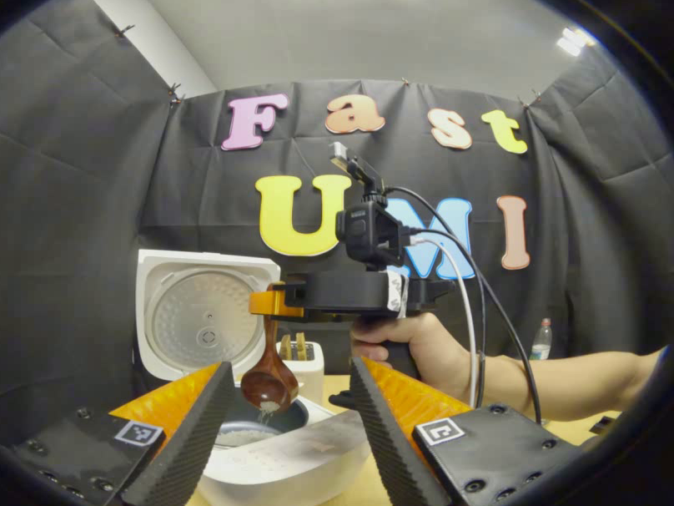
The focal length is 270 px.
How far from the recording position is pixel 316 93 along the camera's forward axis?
106.7 cm

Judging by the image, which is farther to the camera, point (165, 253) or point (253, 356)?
point (253, 356)

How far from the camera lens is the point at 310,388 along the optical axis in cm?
55.4

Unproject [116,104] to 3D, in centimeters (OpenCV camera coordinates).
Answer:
(-83.3, -68.4, 61.8)

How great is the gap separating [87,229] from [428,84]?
1691 mm

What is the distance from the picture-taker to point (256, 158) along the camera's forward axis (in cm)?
99.0

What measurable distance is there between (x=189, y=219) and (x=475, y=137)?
132.9cm

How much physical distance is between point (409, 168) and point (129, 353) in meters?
1.411

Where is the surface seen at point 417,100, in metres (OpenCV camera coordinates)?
(0.426, -0.817, 1.053)

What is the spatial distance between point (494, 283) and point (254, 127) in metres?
1.239

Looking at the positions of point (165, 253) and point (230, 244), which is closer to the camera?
point (165, 253)

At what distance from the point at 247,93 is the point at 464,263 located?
130.7cm

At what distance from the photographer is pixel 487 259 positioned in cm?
93.2

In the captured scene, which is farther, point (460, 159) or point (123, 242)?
point (460, 159)

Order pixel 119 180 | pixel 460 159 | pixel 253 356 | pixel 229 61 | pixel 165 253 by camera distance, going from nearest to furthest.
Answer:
pixel 165 253, pixel 253 356, pixel 119 180, pixel 460 159, pixel 229 61

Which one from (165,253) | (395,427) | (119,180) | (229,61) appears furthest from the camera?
(229,61)

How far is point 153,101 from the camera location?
2.727ft

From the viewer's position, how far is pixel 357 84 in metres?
1.079

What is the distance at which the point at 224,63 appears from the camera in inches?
72.28

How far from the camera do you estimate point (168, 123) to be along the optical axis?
987 mm

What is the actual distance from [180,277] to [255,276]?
5.58 inches

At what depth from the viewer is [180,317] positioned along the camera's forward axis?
359 mm

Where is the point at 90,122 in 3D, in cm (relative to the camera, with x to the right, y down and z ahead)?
(-84.3, -54.4, 52.2)
